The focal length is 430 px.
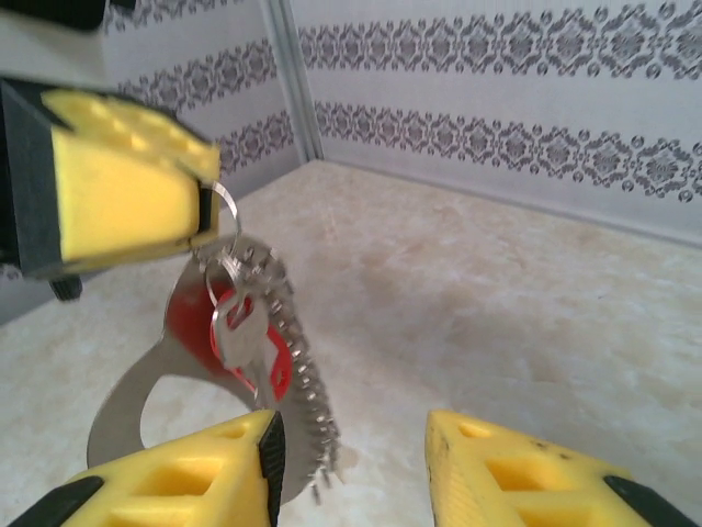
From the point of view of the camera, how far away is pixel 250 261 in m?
0.125

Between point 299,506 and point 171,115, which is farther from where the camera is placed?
point 299,506

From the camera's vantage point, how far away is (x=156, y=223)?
11.5 centimetres

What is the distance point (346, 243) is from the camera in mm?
616

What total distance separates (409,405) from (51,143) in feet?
1.108

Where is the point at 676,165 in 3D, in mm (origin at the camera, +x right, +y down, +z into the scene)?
(366, -116, 480)

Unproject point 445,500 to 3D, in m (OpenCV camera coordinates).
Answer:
(0.016, 0.040, 0.075)

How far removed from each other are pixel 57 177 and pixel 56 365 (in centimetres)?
50.6

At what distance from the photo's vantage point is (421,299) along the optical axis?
1.612ft

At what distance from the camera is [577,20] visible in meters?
0.478

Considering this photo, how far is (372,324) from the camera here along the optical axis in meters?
0.472

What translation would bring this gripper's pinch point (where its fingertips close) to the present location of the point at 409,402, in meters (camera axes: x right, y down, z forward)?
(0.051, 0.084, 0.290)

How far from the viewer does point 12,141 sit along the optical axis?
12.3 centimetres

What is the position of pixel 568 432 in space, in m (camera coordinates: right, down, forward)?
(0.170, 0.128, 0.335)

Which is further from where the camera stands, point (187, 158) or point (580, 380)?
point (580, 380)

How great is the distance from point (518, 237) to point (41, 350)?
624 millimetres

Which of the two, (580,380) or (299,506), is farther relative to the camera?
(580,380)

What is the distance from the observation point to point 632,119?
1.603ft

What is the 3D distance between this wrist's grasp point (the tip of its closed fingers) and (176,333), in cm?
6.0

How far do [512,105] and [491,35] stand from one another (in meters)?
0.093

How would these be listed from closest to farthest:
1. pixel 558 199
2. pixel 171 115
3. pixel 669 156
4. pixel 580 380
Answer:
1. pixel 171 115
2. pixel 580 380
3. pixel 669 156
4. pixel 558 199

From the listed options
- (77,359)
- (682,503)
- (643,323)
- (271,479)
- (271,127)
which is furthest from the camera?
(271,127)

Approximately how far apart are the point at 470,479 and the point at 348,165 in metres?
0.862

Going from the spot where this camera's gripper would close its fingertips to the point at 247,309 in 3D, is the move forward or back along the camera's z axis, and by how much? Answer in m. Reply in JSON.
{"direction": "forward", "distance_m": 0.031}

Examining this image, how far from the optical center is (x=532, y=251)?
1.718ft

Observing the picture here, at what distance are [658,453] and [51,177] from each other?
394 millimetres

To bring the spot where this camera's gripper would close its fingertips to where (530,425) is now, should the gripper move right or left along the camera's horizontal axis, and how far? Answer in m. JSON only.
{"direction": "right", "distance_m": 0.144}
